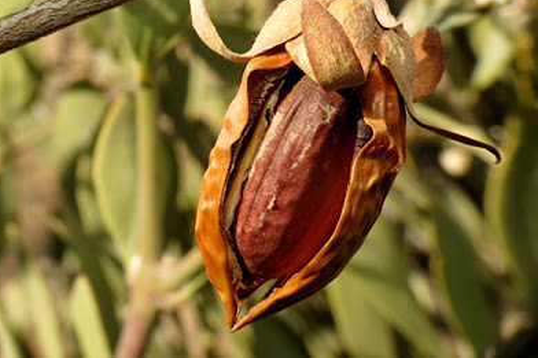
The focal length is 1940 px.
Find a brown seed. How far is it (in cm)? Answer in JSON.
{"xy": [297, 180], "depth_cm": 14.0}
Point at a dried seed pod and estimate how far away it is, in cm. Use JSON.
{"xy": [309, 141], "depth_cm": 14.0}
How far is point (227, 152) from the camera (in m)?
0.139
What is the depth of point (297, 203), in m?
0.140
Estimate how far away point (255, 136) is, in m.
0.141
